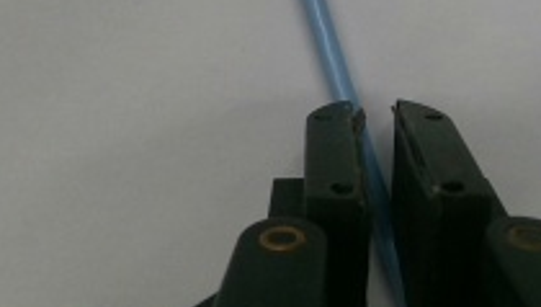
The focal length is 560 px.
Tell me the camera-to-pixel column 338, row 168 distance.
7.7cm or so.
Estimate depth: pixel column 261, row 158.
Approximately 11.1cm.
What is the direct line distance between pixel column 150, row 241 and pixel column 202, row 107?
About 2.8cm.
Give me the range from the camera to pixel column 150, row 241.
Its depth is about 11.2cm.
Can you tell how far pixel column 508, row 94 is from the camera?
Its depth is about 10.8cm.
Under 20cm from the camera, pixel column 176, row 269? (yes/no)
yes
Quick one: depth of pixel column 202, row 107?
It's 11.2cm away.
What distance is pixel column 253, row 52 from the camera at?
Maybe 11.2cm.
